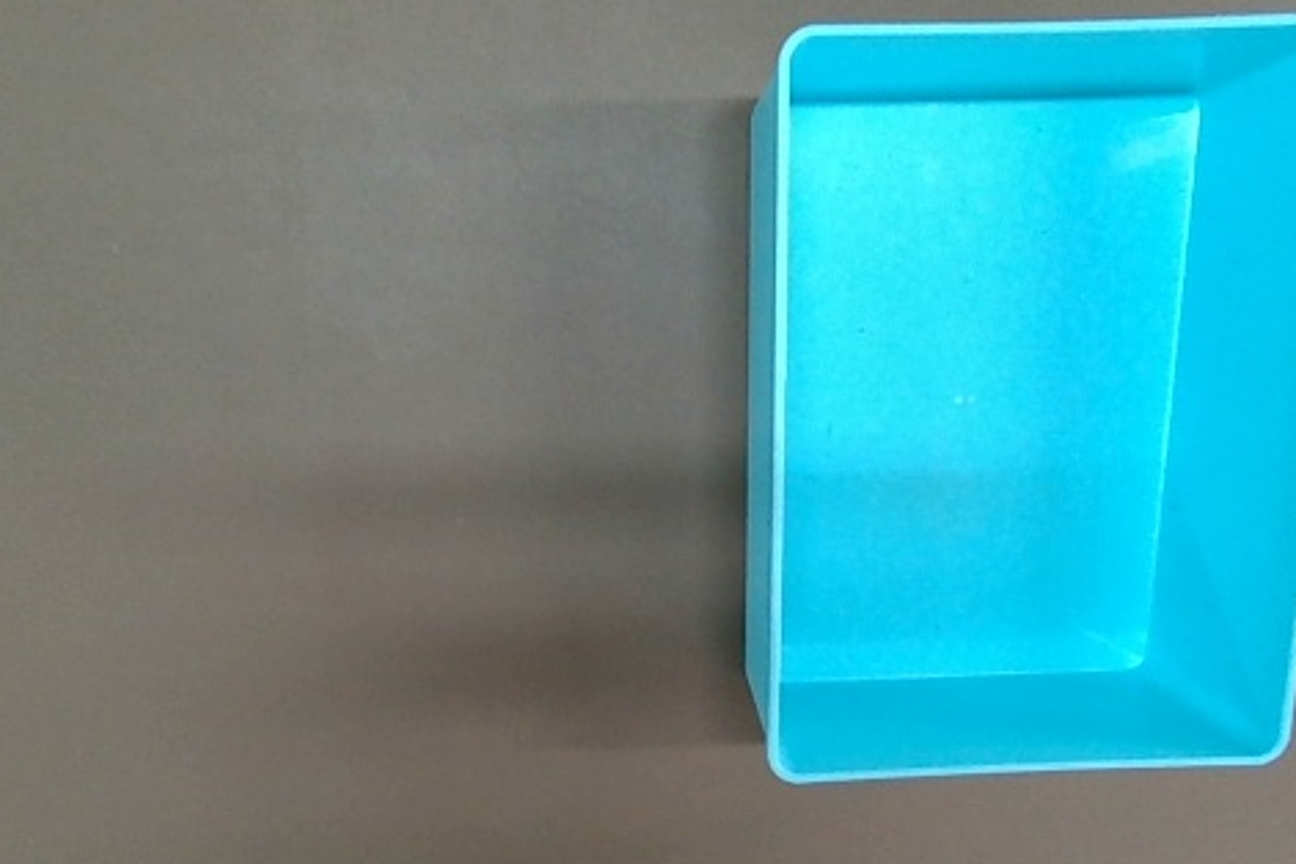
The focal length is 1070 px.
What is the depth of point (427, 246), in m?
0.52
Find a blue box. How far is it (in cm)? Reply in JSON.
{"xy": [1055, 246], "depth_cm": 52.7}
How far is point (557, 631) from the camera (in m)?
0.57
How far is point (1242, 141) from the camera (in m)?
0.49
